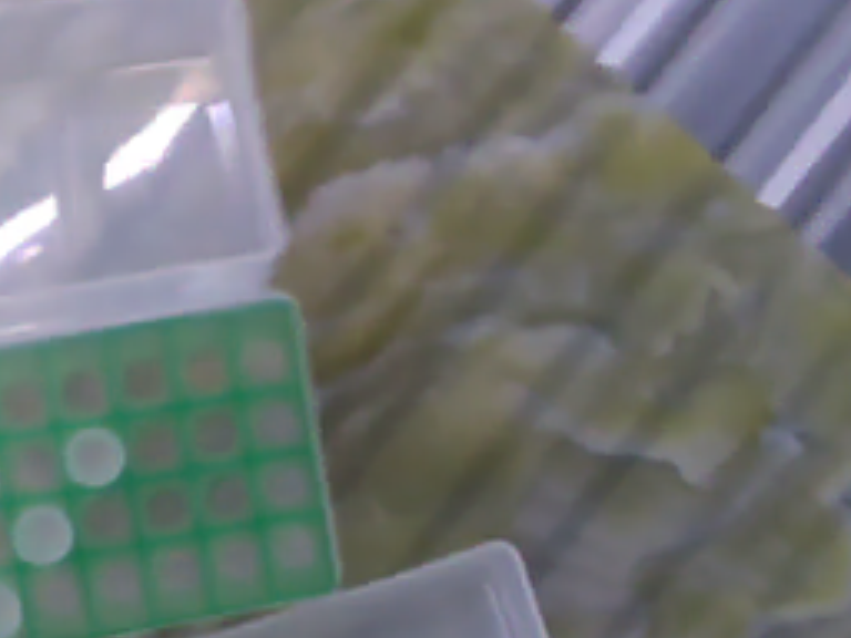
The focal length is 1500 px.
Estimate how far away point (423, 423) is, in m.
0.550
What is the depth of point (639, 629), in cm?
56.7
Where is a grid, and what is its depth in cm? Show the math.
Location: (94, 480)
Edge pixels: (68, 335), (117, 633)
Span in the image = √((117 - 68)² + (633 - 335)²) = 302 px
Physical span ≈ 8.2 cm
Distance = focal length × physical span / span in the image = 1500 × 8.2 / 302 = 40.7 cm
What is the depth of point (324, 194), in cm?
53.7
